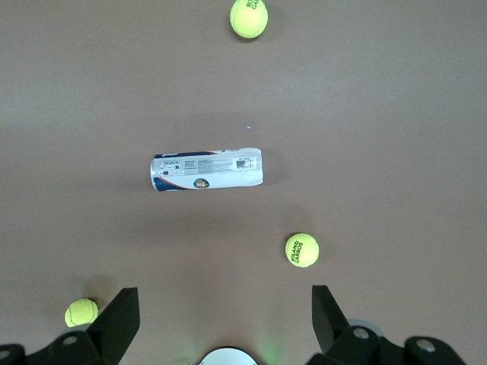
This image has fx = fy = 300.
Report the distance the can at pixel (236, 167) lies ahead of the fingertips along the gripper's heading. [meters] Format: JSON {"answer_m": 0.39}
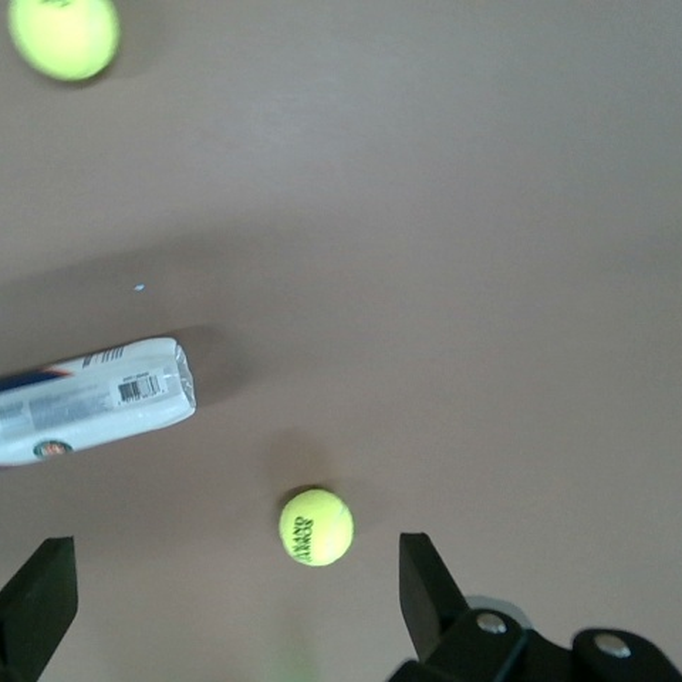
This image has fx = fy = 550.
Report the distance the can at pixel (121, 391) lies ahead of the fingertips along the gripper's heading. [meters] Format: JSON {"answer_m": 0.27}
